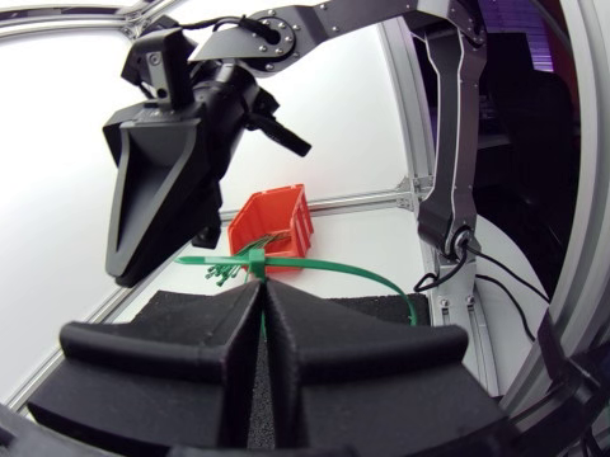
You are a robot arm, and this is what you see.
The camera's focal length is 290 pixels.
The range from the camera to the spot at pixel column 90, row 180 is 22.5 inches.
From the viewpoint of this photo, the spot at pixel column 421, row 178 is 27.4 inches away.
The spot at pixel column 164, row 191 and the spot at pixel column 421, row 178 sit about 27.2 inches from each other.
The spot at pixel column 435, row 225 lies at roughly 13.4 inches from the camera.
